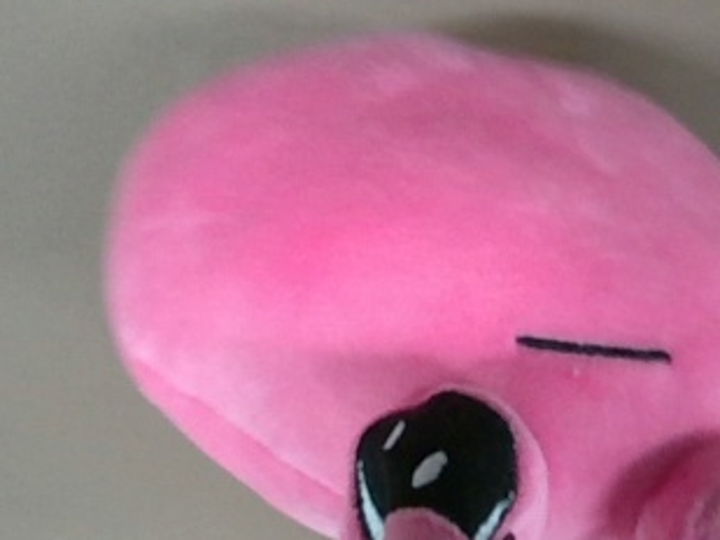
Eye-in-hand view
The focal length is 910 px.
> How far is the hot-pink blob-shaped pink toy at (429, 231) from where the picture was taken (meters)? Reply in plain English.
Somewhere near 0.200 metres.
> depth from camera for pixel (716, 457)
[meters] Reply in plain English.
Its depth is about 0.169 metres.
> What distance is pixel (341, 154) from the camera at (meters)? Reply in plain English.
That's 0.226 metres.
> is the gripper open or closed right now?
can't tell, the gripper's fingers aren't clearly visible in this shot.
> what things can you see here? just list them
a pink plush toy, plain grayish-beige background
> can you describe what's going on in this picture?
a rounded pink plush toy fills most of the view, set against a plain grayish-beige background. it has a shiny-looking black eye with white highlights near the bottom and a short black line to the right of it. the toy is cut off at the right and bottom edges.
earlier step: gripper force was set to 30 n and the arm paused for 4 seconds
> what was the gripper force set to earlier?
30 n
